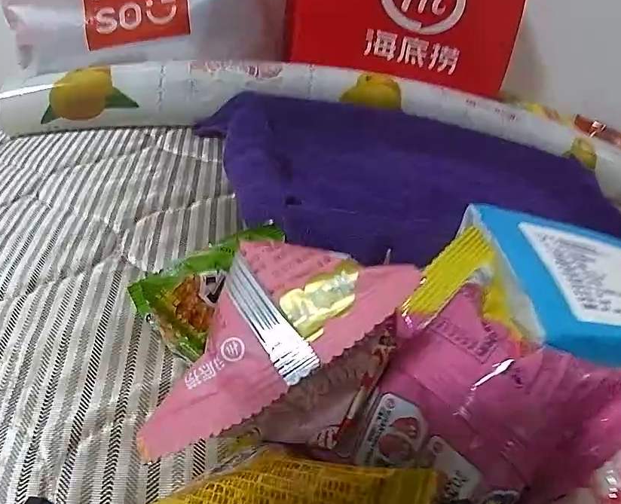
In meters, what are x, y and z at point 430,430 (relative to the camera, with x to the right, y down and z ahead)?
(0.036, 0.050, 0.124)

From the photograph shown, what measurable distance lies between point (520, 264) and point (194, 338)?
13.6 cm

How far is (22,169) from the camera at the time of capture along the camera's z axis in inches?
12.29

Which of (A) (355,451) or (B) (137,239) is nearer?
(A) (355,451)

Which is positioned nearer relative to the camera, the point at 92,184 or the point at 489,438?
the point at 489,438

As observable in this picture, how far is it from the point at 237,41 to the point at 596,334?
1.207 ft

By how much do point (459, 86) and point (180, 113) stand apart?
28.1 centimetres

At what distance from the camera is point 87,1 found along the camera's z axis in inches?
13.05

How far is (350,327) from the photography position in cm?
10.4

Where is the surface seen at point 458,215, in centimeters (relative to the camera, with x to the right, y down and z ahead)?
(11.0, -3.1, 33.5)

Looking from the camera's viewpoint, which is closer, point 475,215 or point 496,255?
point 496,255

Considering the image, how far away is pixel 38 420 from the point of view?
14.7 cm

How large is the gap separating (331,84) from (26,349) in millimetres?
318

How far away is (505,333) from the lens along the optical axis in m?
0.134

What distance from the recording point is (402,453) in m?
0.129

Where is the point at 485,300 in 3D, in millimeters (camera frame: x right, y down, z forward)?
(63, 14, 158)

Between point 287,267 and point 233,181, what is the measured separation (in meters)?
0.141

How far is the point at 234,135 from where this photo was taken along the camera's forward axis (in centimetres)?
30.1

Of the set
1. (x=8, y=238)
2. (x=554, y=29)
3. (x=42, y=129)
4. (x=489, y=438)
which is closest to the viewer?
(x=489, y=438)

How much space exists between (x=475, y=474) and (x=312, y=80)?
13.58 inches

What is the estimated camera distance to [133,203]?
0.283 metres

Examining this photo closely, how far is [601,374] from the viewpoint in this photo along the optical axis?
128mm

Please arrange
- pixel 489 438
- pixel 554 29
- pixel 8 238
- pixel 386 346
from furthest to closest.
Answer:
pixel 554 29, pixel 8 238, pixel 386 346, pixel 489 438
